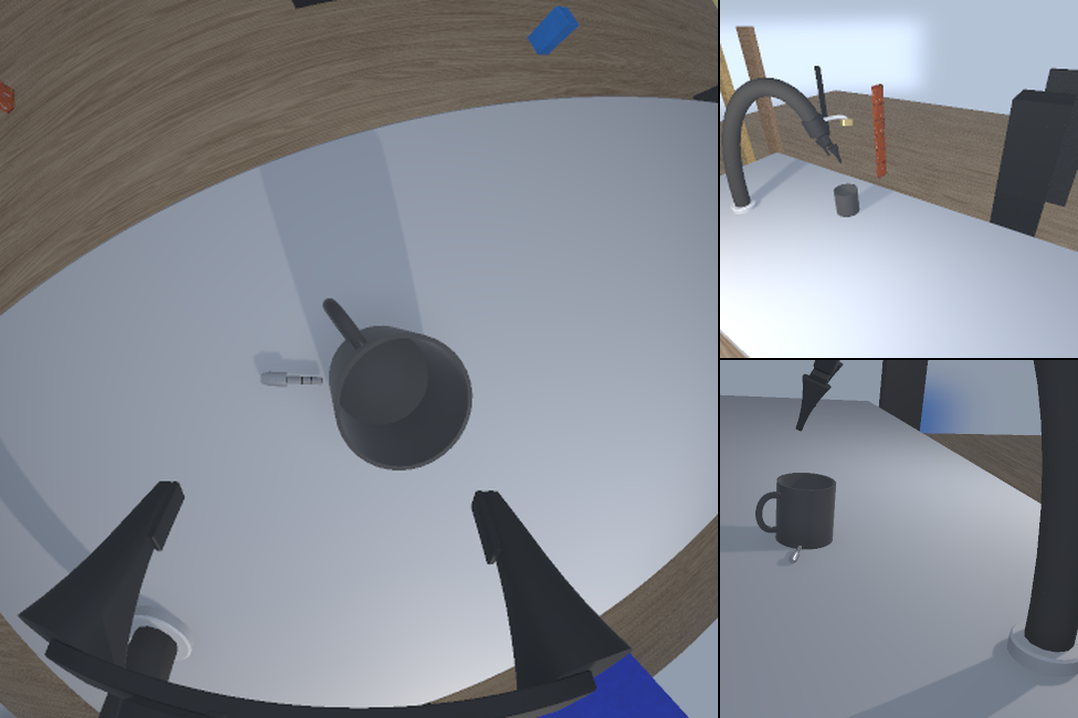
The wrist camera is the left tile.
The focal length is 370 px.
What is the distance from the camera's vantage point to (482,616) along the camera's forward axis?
0.38m

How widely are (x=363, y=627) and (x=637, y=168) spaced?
0.64m

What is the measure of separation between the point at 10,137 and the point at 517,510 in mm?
2045

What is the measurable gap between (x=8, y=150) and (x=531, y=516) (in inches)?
79.90

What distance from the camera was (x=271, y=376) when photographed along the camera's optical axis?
299mm

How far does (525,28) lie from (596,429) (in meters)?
1.74

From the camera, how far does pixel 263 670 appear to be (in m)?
0.36

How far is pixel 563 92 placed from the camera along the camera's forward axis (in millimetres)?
1126

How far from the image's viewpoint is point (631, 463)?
0.38 meters

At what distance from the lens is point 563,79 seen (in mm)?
1117

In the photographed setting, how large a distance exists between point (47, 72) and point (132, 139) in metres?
0.73

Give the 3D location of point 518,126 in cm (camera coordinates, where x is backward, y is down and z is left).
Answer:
(-30.3, -23.4, -16.1)

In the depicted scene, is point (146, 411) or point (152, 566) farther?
point (152, 566)

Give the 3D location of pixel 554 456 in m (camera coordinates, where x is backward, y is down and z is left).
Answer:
(-0.356, 0.104, -0.210)

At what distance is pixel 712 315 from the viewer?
1.209 ft

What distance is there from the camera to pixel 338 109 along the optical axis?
1057mm

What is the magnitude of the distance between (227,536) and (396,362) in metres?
0.24

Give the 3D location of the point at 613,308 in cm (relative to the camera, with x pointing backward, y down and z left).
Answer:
(-34.2, -5.5, -27.7)

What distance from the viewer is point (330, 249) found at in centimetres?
30.1
